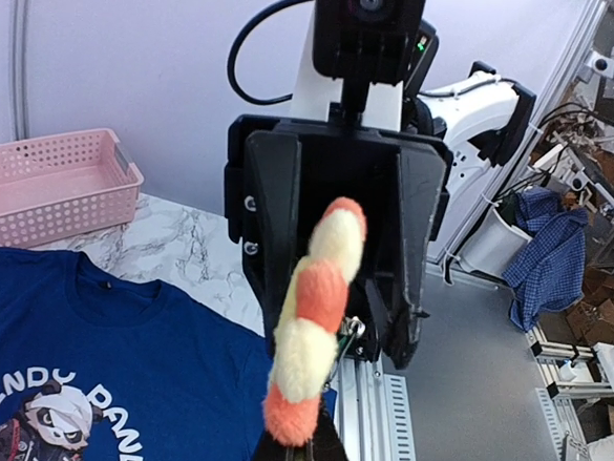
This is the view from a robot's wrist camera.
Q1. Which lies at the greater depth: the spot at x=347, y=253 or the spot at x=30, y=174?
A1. The spot at x=30, y=174.

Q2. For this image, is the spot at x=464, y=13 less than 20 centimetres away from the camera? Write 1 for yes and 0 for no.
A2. 0

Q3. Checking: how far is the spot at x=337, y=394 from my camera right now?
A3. ~46.7 centimetres.

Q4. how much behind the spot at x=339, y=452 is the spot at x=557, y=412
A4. ~48.8 centimetres.

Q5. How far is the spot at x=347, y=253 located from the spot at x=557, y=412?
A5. ~79.0 centimetres.

